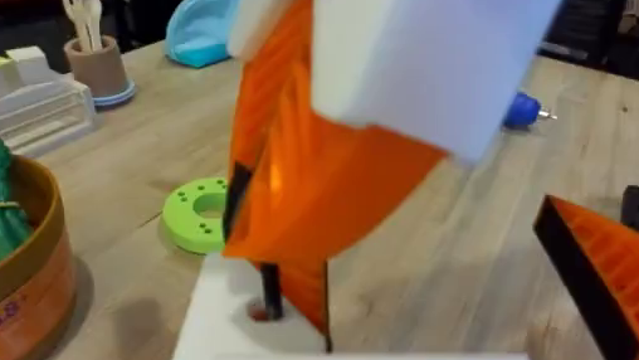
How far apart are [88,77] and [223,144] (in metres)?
0.180

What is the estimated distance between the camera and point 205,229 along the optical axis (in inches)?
15.03

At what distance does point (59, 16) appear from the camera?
237.9cm

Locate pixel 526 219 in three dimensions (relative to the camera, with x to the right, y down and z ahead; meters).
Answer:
(0.209, 0.040, 0.460)

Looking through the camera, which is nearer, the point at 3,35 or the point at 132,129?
the point at 132,129

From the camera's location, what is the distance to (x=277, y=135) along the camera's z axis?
0.118 meters

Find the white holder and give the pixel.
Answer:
(219, 340)

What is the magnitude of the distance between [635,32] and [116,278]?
1903 millimetres

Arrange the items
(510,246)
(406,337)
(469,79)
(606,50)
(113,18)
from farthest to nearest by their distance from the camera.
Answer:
1. (113,18)
2. (606,50)
3. (510,246)
4. (406,337)
5. (469,79)

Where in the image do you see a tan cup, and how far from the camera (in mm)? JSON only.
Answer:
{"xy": [98, 66], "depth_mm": 540}

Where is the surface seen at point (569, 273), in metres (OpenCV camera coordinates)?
(0.067, 0.025, 0.121)

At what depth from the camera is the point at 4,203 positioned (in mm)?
283

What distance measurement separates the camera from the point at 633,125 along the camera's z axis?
2.149ft

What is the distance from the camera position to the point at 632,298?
0.317ft

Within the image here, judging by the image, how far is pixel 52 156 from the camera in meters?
0.479

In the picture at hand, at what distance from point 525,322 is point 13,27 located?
2.671 m

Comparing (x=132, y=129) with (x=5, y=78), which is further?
(x=132, y=129)

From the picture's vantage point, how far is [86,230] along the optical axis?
395 millimetres

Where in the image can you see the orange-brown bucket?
[43, 215]

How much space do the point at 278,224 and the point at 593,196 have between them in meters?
0.498
